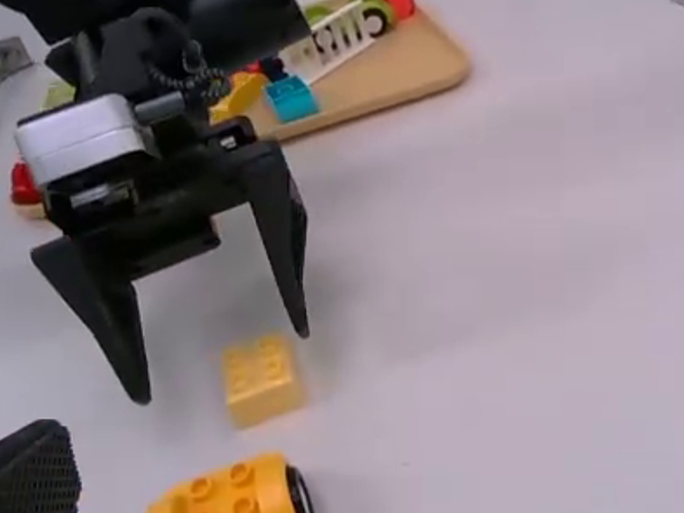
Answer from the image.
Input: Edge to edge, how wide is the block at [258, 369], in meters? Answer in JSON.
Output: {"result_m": 0.034}
